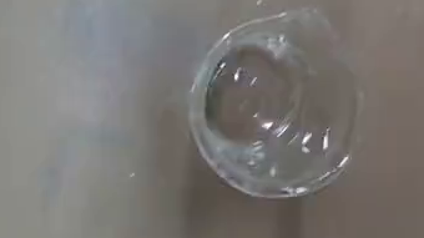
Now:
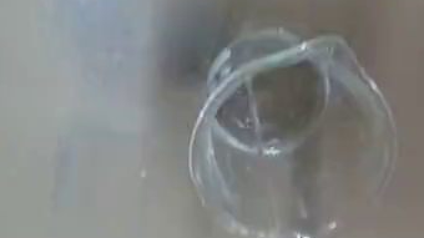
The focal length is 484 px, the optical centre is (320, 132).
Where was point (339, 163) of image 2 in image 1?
[318, 170]
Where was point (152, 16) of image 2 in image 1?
[147, 31]
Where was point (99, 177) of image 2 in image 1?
[89, 184]
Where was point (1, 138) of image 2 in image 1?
out of view
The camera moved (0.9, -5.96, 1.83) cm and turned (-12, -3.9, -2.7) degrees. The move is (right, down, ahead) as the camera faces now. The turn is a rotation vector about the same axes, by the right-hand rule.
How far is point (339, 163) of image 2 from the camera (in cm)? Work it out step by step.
In image 1: (318, 170)
Lens distortion: small
With the camera's turn undone = (318, 170) rotated by (12, 3.9, 2.7) degrees = (352, 69)
Disparity in y = 69 − 163 = -94 px
Pixels from centre = 69 − 132 = -63 px
Depth = (focal length × move down − pixels from centre × move ahead) ÷ disparity = (484 × (-5.96) − (-63) × 1.83) ÷ (-94) = (-2884.64 − (-115.29)) ÷ (-94) = -2769.35 ÷ (-94) = 29.5 cm
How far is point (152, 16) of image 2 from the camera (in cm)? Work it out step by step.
In image 1: (147, 31)
Lens distortion: small
With the camera's turn undone = (147, 31) rotated by (12, 3.9, 2.7) degrees = (180, -86)
Disparity in y = -86 − 16 = -102 px
Pixels from centre = -86 − 132 = -218 px
Depth = (focal length × move down − pixels from centre × move ahead) ÷ disparity = (484 × (-5.96) − (-218) × 1.83) ÷ (-102) = (-2884.64 − (-398.94)) ÷ (-102) = -2485.7 ÷ (-102) = 24.4 cm
